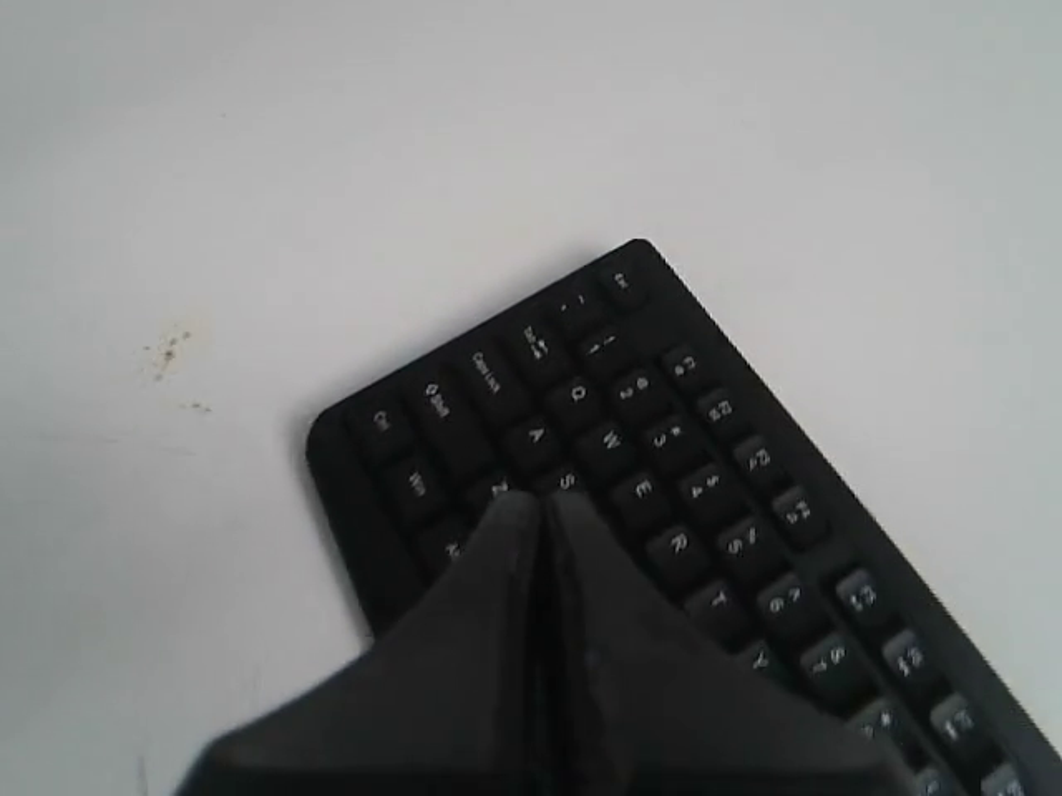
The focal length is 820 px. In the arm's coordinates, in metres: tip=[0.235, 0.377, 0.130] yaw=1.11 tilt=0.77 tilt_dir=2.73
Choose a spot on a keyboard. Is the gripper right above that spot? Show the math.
Keyboard: pixel (603, 388)
Going straight down, the gripper lands at: (545, 665)
Error right in the picture ≈ 0.019 m
Error up in the picture ≈ 0.084 m
Picture right, in the arm's axes = (cos(yaw), sin(yaw)) = (cos(1.11), sin(1.11)) = (0.445, 0.896)
Picture up, in the arm's axes = (-sin(yaw), cos(yaw)) = (-0.896, 0.445)
Move = error right × picture right + error up × picture up = 0.019 × (0.445, 0.896) + 0.084 × (-0.896, 0.445) = (-0.067, 0.054) m
Target = tip + move = (0.235, 0.377) + (-0.067, 0.054) = (0.168, 0.431) m
Distance to move = √((-0.067)² + 0.054²) = 0.086 m
Lined up (within 0.02 m)? 0.086 ≥ 0.02, so no
